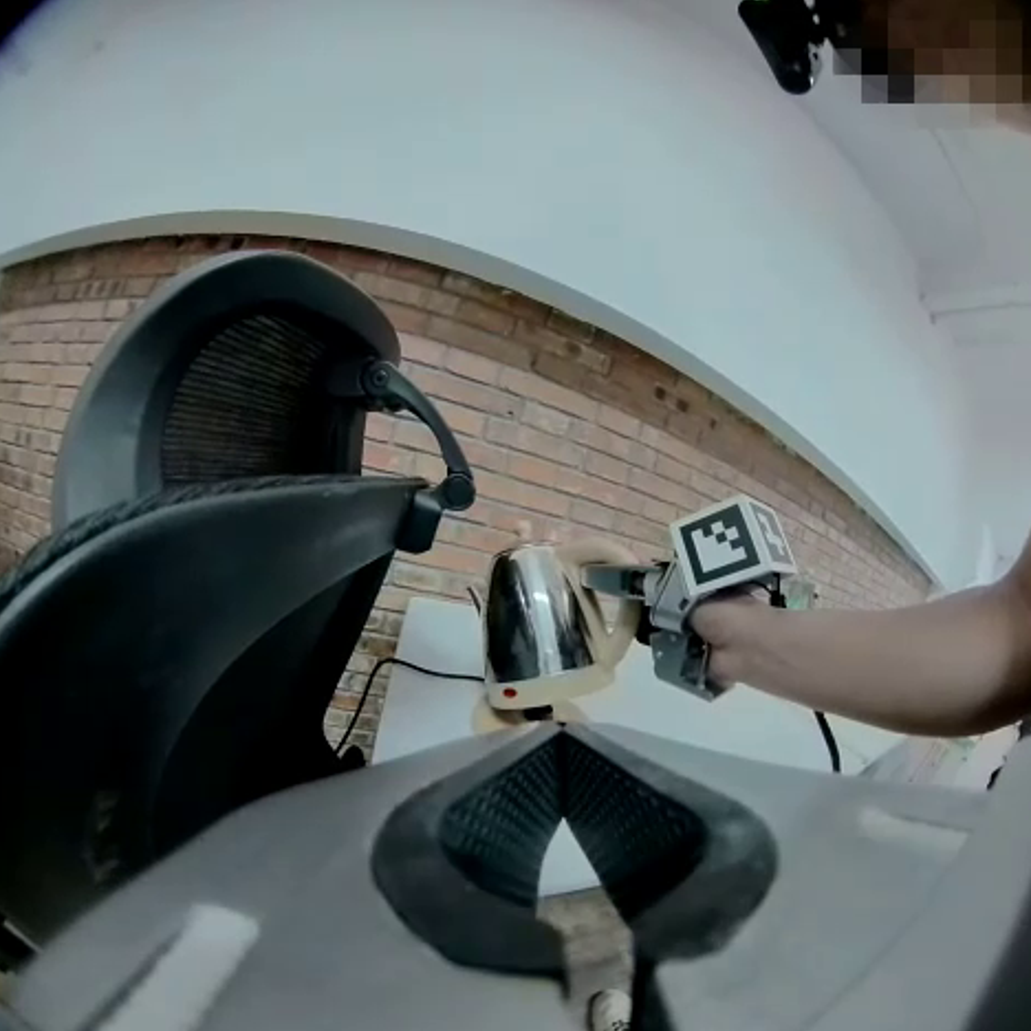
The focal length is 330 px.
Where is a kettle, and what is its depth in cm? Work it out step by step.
Location: (556, 646)
Edges: (563, 545), (563, 701)
Span in the image = 701 - 545 = 156 px
Actual span ≈ 17.1 cm
Distance from the camera = focal length · actual span / span in the image = 330 · 17.1 / 156 = 36.2 cm
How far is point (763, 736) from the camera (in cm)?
50.6
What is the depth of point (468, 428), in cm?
66.8
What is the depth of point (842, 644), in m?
0.18
